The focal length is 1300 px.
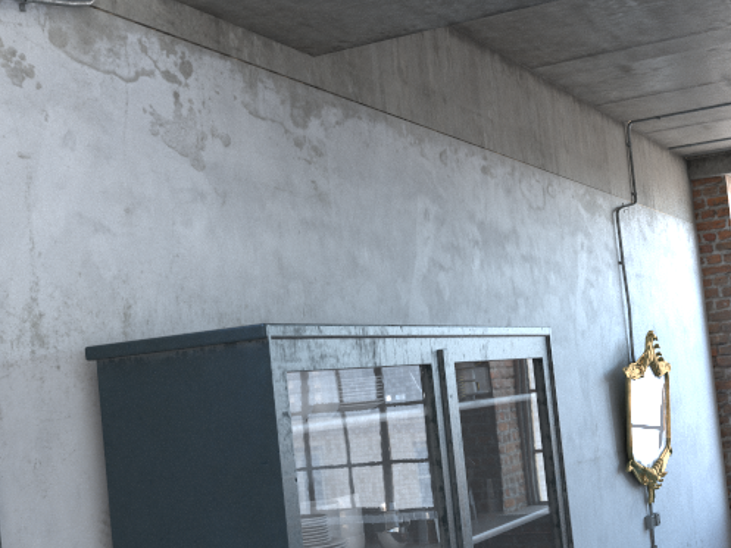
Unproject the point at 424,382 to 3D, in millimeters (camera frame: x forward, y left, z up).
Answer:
(4258, -192, -356)

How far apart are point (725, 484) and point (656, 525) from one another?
2.79 meters

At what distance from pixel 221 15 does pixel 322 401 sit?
1.56m

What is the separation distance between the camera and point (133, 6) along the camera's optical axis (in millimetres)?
4036

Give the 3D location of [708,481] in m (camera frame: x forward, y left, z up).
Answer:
(10.76, -2.84, -1.72)

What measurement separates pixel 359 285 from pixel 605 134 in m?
4.36

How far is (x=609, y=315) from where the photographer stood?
8.62 meters

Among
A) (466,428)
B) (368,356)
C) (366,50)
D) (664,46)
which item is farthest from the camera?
(664,46)

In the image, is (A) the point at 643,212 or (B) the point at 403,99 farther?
(A) the point at 643,212

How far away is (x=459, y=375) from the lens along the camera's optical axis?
179 inches

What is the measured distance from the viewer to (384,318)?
5.41m

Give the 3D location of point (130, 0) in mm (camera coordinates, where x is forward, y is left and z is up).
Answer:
(4027, 722, 838)

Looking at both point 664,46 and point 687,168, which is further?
point 687,168

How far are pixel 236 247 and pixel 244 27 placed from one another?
82 cm

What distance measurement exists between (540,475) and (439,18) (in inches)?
72.2

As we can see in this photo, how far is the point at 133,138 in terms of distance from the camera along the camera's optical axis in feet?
12.9

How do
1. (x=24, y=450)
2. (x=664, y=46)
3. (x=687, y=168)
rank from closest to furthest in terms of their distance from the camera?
(x=24, y=450)
(x=664, y=46)
(x=687, y=168)

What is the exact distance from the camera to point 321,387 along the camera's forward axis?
3605 millimetres

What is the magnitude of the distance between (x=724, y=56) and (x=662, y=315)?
266 cm

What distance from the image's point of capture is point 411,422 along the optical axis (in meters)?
4.12

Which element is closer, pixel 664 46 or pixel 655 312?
pixel 664 46

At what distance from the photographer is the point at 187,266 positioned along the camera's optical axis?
13.5 feet

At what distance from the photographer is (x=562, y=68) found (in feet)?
25.5
